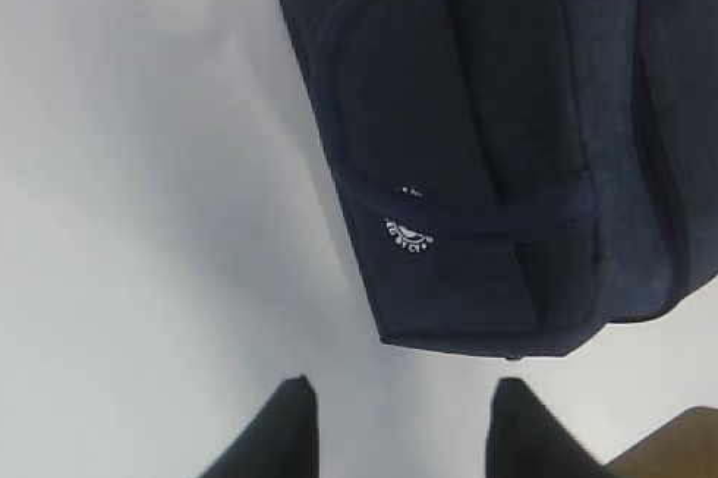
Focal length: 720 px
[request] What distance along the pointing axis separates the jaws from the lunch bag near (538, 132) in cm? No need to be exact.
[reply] 19 centimetres.
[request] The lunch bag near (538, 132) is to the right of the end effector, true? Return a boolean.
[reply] True
